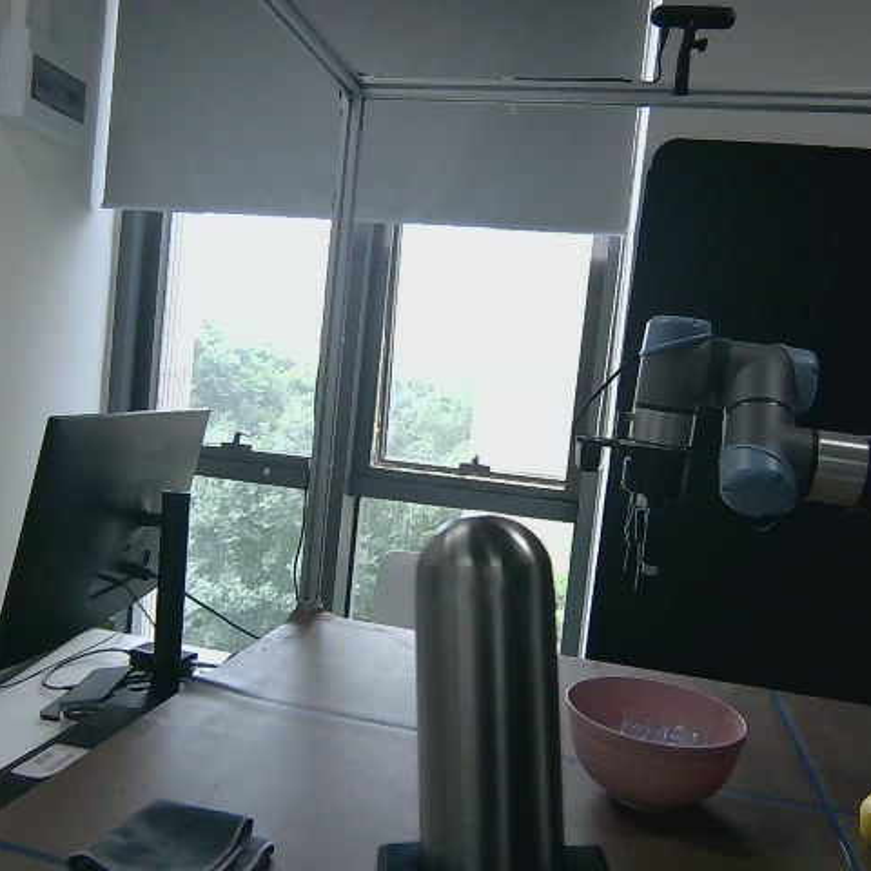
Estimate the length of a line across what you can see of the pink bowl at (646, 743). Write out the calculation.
True span ≈ 17.2 cm
Edge pixels: (574, 743), (743, 743)
Span in the image = 743 - 574 = 169 px
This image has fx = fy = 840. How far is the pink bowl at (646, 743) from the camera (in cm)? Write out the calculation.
Depth = focal length * true span / span in the image = 840 * 17.2 / 169 = 85.5 cm
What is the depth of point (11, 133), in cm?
238.0
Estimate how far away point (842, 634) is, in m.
2.214
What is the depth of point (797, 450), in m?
0.864
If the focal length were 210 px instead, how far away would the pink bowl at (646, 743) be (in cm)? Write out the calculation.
Depth = focal length * true span / span in the image = 210 * 17.2 / 169 = 21.4 cm
